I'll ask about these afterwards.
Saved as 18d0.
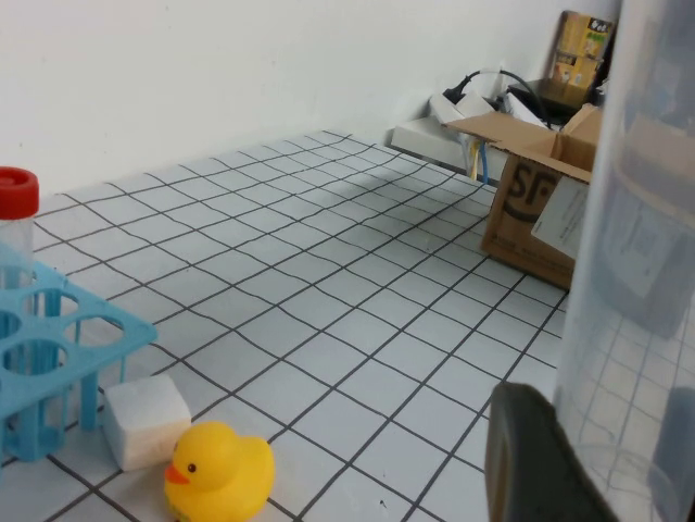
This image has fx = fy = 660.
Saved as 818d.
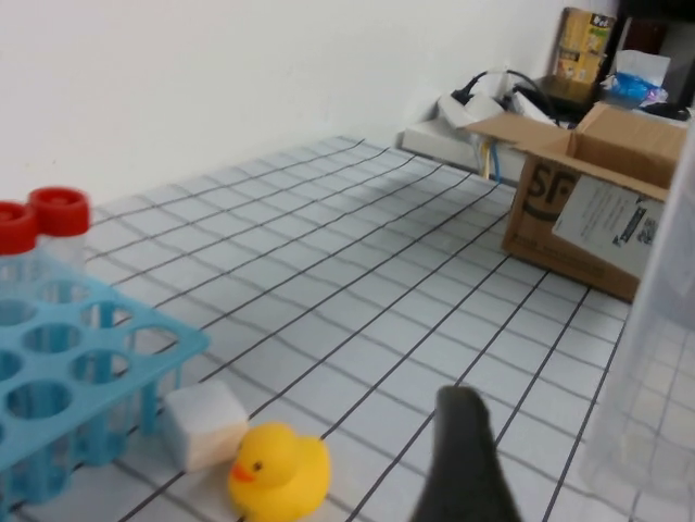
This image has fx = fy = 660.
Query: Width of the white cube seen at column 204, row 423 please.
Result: 4.6 cm
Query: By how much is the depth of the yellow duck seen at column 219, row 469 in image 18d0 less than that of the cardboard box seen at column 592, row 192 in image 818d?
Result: 30.2 cm
